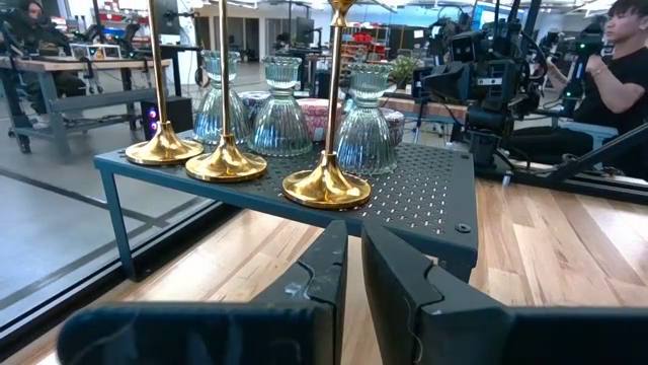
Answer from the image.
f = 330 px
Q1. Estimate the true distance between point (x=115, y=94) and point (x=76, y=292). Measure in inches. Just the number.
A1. 145.4

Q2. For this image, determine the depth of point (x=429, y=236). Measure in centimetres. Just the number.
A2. 19.5

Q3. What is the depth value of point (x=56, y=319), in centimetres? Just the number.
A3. 27.6

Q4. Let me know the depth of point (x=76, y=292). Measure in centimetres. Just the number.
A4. 29.1

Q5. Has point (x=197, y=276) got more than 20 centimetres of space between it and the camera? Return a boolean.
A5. true

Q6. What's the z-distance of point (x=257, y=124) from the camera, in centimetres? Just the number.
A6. 32.1

